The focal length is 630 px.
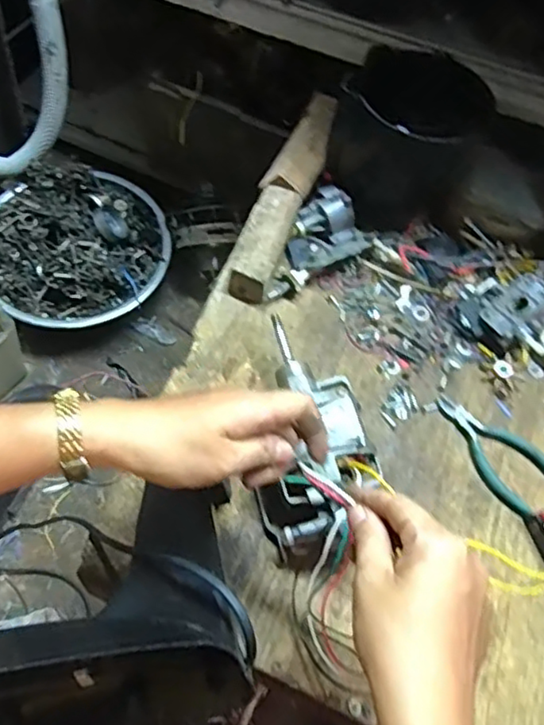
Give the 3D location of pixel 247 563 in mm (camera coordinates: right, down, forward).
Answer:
(-24, 158, 520)

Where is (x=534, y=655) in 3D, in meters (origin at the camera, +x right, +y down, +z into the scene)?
(0.190, 0.216, 0.527)

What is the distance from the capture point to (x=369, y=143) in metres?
0.634

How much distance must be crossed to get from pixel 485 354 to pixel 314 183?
0.800ft

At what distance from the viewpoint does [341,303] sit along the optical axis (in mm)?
648

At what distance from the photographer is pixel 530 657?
52.5 centimetres

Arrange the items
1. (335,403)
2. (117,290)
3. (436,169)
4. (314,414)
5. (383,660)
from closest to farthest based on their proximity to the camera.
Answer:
(383,660)
(314,414)
(335,403)
(436,169)
(117,290)

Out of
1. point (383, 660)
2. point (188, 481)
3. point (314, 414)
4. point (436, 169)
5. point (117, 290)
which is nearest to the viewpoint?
point (383, 660)

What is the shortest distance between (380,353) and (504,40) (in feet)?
1.343

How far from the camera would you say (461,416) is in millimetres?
604

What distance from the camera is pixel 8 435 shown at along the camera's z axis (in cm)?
33.1

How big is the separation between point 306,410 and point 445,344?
282mm

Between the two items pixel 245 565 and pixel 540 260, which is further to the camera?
pixel 540 260

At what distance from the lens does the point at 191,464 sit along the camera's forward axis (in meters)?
0.362

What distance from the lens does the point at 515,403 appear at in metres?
0.621

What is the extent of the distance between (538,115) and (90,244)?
23.03 inches

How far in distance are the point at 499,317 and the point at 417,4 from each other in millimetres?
396

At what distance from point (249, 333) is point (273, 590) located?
23.2 centimetres

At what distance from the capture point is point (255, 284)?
62.1 centimetres

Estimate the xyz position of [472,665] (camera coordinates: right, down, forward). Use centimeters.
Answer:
(9.2, 14.3, 33.2)

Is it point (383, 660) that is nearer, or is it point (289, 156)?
point (383, 660)

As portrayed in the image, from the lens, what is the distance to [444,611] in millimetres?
337

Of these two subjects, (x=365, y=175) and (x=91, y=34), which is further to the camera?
(x=91, y=34)
